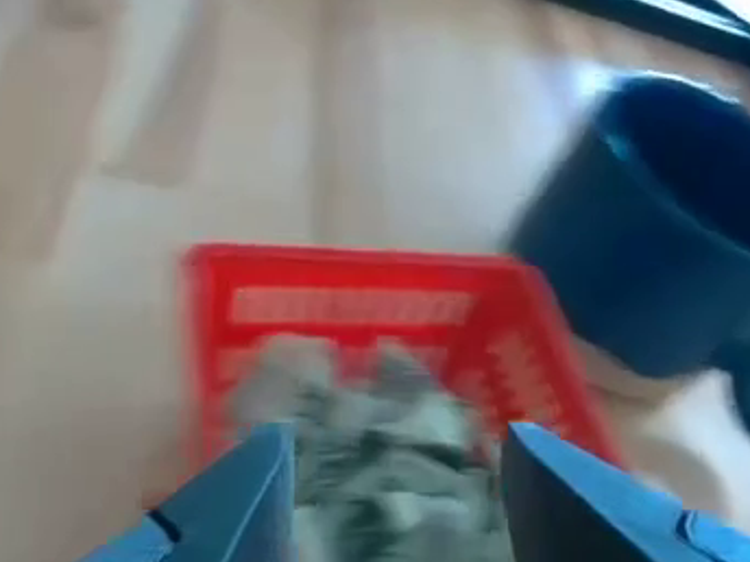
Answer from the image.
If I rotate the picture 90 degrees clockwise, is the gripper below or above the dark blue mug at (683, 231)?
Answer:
Above.
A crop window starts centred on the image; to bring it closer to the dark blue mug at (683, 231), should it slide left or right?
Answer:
Right.
